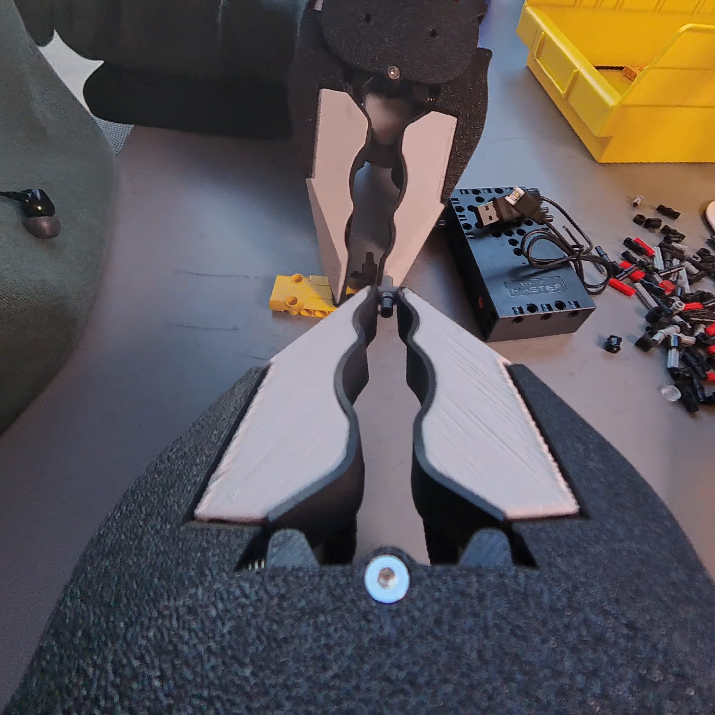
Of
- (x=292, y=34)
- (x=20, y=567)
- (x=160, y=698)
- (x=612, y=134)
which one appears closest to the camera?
(x=160, y=698)

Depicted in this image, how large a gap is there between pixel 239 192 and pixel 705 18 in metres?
0.53

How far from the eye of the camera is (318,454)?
0.08 meters

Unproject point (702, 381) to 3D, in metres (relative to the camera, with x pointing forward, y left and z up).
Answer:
(0.197, -0.191, -0.013)

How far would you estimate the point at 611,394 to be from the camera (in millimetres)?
195

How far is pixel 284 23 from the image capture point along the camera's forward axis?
0.24 meters

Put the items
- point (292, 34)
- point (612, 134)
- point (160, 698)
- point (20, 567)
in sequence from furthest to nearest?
point (612, 134) > point (292, 34) > point (20, 567) > point (160, 698)

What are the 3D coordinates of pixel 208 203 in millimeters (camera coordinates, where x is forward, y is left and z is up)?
(262, 98, 105)

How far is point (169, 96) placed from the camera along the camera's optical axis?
294mm

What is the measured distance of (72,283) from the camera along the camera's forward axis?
19.4 cm

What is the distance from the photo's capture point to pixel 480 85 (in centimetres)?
17.2

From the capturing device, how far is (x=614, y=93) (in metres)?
0.26

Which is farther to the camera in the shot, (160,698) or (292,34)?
(292,34)

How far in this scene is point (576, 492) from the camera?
2.58 inches

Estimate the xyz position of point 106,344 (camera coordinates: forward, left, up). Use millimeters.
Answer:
(207, 124, 8)

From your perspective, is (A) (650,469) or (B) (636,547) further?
(A) (650,469)

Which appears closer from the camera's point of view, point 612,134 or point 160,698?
point 160,698

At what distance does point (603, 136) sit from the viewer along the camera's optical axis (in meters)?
0.28

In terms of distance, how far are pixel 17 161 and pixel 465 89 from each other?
22.4cm

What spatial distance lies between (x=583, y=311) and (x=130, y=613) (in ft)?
0.69

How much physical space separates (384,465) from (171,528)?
0.12 meters

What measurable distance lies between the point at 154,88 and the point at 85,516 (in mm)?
298

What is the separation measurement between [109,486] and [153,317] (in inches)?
3.37
